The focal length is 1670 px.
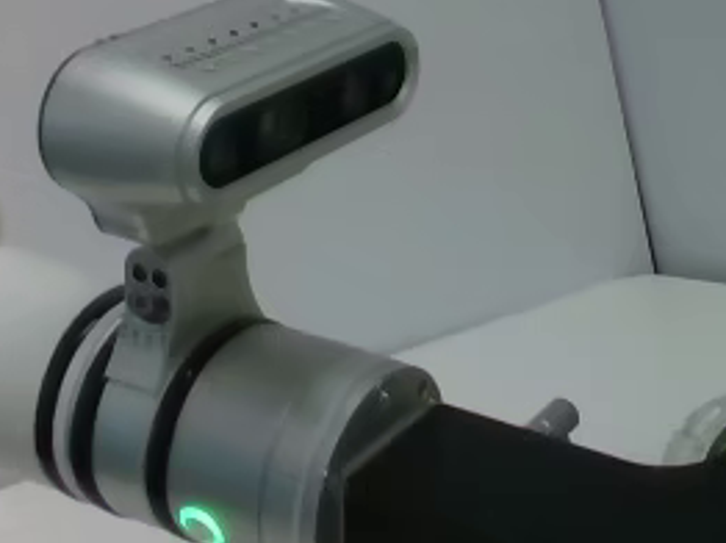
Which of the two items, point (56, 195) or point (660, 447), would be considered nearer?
point (660, 447)

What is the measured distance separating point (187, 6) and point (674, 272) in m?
0.322

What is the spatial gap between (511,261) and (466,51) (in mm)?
125

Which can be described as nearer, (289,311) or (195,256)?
(195,256)

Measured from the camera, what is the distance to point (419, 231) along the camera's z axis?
3.107 ft

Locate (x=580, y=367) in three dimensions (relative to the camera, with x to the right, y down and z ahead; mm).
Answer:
(107, 48, 827)

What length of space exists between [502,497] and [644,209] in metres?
0.661

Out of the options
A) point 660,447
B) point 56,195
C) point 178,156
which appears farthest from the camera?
point 56,195

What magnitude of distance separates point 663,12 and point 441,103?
13.5 cm

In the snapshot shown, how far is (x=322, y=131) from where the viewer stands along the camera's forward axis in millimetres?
379

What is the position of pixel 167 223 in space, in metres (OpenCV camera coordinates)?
(-0.042, -0.011, 0.370)

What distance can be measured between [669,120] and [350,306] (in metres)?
0.208

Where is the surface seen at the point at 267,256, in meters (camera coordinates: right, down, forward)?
(-0.051, -0.008, 0.916)

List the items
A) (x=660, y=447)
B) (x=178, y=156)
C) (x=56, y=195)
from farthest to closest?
(x=56, y=195) > (x=660, y=447) > (x=178, y=156)

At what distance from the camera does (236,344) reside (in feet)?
1.287

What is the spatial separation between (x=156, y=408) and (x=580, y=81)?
62.6 centimetres

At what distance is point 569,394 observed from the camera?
2.568 ft

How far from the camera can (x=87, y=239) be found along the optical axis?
88.2 cm

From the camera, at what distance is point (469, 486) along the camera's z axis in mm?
357

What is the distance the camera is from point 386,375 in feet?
1.227

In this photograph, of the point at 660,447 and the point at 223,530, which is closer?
the point at 223,530

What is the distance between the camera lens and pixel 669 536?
334 mm

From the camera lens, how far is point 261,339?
394 millimetres
